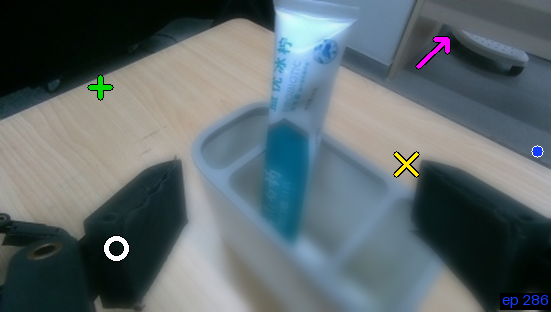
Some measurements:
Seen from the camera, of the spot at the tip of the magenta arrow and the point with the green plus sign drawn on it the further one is the spot at the tip of the magenta arrow.
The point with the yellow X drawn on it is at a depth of twelve inches.
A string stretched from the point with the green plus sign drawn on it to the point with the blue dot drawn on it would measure fifty-eight inches.
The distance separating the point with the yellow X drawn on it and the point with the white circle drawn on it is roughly twelve inches.
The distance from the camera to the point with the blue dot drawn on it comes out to forty-four inches.
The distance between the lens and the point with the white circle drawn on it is two inches.
